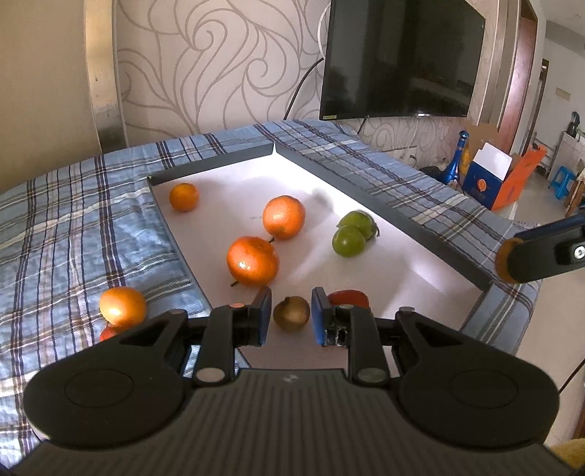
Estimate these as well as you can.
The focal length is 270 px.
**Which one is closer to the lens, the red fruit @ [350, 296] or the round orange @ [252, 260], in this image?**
It looks like the red fruit is nearer.

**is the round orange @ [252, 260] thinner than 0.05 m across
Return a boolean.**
true

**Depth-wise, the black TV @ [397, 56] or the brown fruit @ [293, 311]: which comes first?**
The brown fruit, I think.

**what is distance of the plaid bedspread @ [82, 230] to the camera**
Roughly 0.255 m from the viewpoint.

